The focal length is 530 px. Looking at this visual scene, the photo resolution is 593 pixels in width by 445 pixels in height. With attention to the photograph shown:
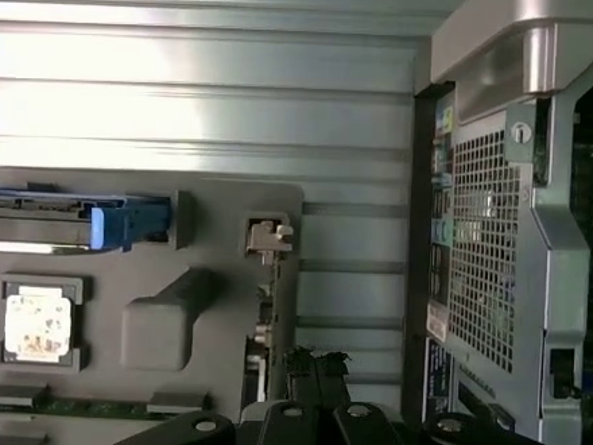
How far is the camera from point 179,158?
0.36 meters

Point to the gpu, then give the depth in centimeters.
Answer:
[266, 331], 29.1 centimeters

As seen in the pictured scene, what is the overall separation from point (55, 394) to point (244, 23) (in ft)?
0.94

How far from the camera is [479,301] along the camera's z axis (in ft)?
0.90

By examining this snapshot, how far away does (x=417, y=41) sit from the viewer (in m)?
0.36

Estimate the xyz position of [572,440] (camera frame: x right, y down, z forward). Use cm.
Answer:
(10.8, 8.6, 21.0)

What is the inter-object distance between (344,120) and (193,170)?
0.11 meters

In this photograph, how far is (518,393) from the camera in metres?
0.23

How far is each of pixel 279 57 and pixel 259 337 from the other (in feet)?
0.62

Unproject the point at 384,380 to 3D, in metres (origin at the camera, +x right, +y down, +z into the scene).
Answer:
(0.062, 0.111, 0.374)

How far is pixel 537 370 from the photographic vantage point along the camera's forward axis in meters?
0.21

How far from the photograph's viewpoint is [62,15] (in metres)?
0.36

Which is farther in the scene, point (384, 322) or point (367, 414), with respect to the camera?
point (384, 322)

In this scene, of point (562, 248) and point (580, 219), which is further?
point (580, 219)

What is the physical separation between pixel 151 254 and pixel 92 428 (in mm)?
127

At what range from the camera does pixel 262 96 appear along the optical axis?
0.36m

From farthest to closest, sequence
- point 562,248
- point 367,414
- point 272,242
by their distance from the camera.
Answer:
point 272,242
point 562,248
point 367,414

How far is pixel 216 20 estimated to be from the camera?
361 millimetres
